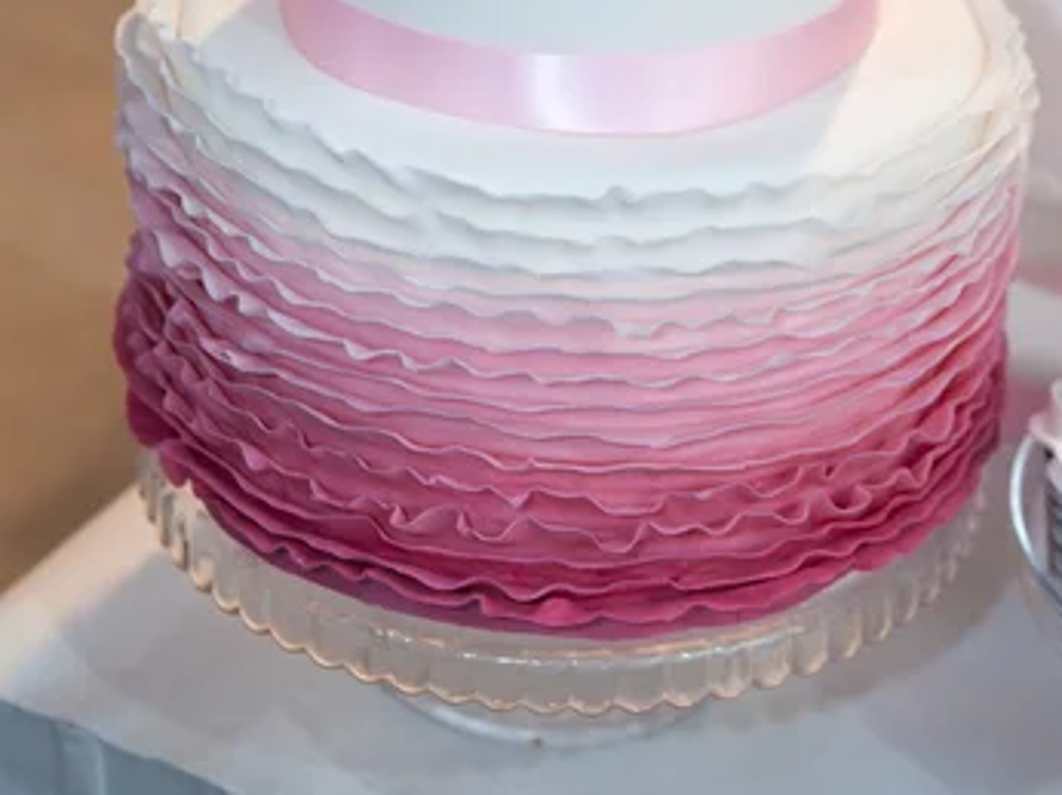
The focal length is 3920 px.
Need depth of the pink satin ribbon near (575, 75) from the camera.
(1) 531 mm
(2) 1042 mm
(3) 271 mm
(2) 1042 mm
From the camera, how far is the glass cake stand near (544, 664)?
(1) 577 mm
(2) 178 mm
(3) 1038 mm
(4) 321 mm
(3) 1038 mm
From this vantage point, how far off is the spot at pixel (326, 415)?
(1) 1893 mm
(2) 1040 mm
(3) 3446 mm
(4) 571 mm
(2) 1040 mm
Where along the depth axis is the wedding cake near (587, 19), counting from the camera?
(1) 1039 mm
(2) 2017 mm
(1) 1039 mm
